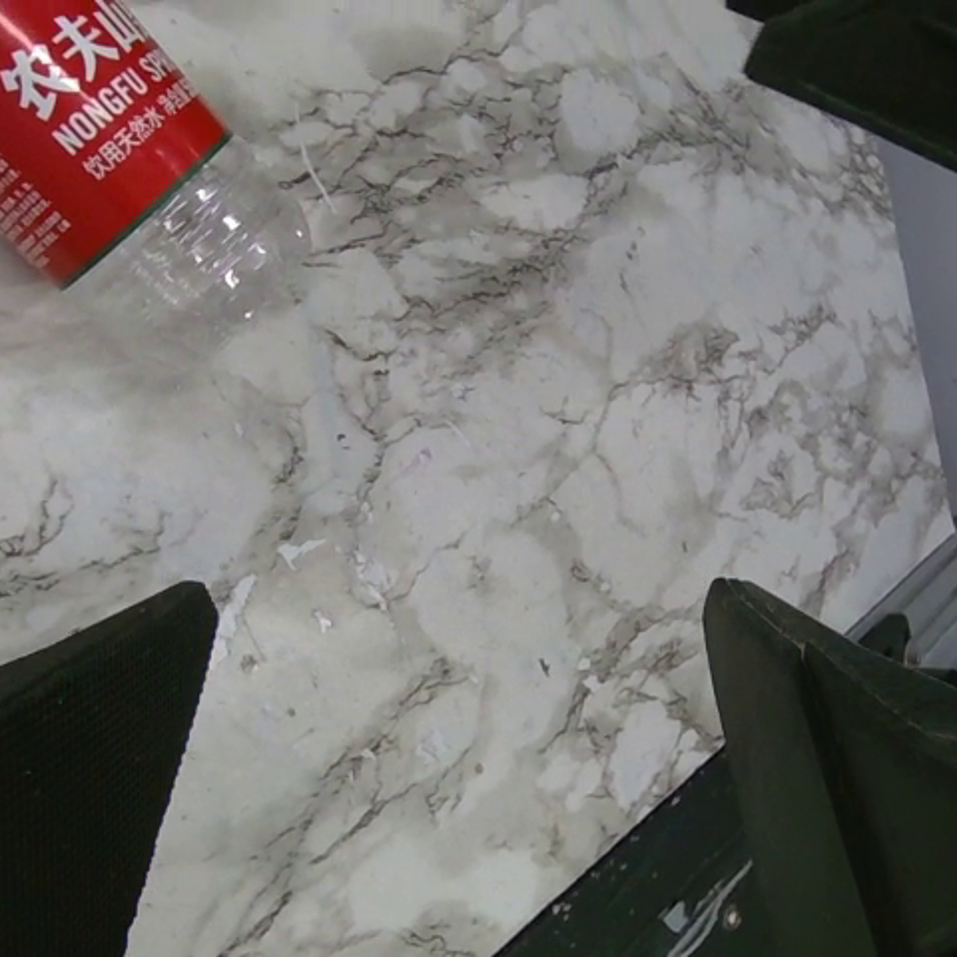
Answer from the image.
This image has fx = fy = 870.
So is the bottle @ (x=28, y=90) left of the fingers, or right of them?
left
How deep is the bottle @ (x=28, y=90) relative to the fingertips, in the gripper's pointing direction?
Looks like 10.8 cm.
